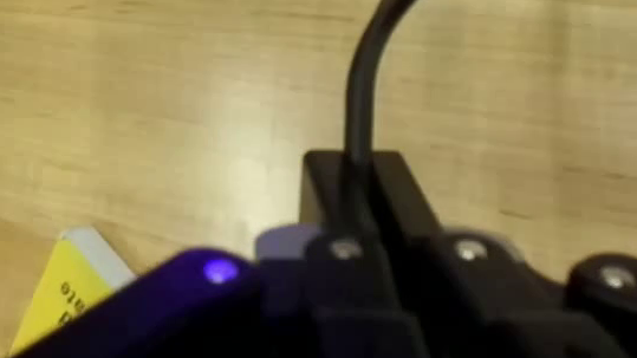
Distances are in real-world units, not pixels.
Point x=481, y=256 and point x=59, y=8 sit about 8.8 inches from each other.
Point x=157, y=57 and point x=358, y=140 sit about 5.1 inches from each other.
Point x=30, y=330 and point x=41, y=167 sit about 2.4 inches from each other.
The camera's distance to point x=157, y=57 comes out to 11.1 inches.
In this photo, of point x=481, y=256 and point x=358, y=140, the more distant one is point x=358, y=140.
